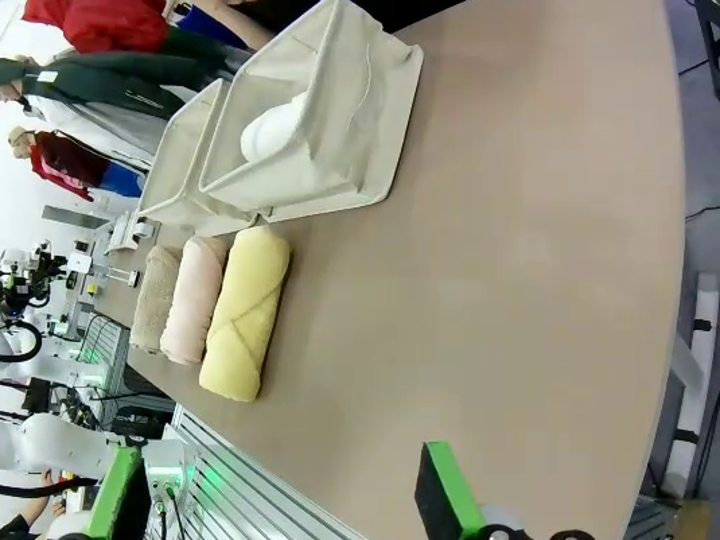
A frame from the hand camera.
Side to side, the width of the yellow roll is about 3.1 inches.
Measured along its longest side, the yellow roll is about 8.7 inches.
